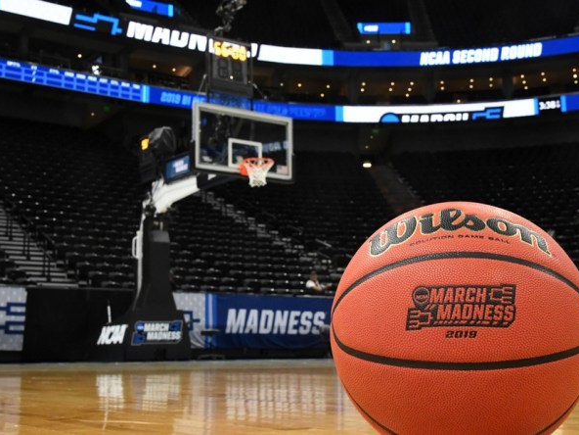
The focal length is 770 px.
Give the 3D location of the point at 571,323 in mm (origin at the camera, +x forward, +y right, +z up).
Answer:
(2068, 770, -290)

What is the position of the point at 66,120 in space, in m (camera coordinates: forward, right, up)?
(23.62, -6.78, 2.93)

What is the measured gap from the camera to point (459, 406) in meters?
1.91

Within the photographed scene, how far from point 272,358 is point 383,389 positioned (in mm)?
12877

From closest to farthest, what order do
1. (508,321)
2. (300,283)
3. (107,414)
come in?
1. (508,321)
2. (107,414)
3. (300,283)

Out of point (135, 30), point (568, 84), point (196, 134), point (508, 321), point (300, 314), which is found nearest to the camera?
point (508, 321)

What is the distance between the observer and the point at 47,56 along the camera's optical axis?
2170cm

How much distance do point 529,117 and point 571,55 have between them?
2.33m

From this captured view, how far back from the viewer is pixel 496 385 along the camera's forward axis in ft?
6.25

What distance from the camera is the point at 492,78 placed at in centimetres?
2760

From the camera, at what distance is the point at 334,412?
11.3ft

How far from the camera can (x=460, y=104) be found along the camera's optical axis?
2502cm

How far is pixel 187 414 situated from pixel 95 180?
1733 cm

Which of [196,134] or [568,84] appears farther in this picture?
[568,84]

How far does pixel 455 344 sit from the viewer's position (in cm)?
194

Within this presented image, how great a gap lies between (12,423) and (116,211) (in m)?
15.8

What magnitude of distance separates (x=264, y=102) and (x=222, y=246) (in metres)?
6.79

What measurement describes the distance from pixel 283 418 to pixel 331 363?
27.7 ft

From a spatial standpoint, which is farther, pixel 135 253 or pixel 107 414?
pixel 135 253

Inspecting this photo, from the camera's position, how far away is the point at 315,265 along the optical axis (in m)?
19.1

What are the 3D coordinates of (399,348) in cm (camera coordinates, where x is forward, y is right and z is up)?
(202, 29, -34)

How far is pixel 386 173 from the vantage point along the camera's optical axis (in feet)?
85.9

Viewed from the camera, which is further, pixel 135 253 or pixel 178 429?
pixel 135 253
